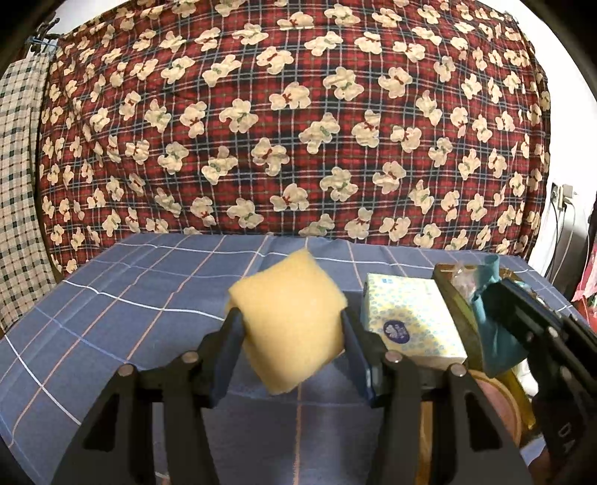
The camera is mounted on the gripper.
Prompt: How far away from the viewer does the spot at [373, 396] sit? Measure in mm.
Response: Approx. 64 mm

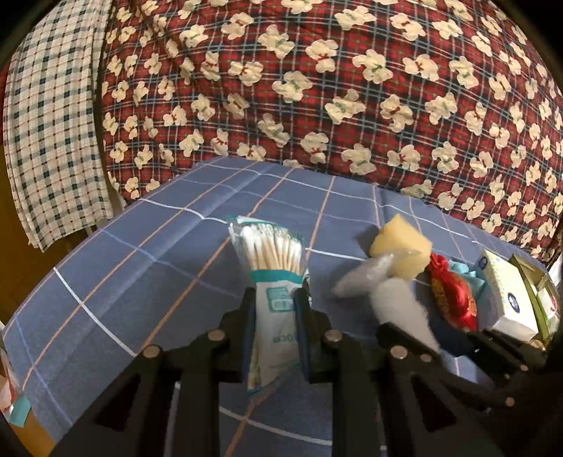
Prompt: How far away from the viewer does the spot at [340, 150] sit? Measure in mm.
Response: Approx. 402 mm

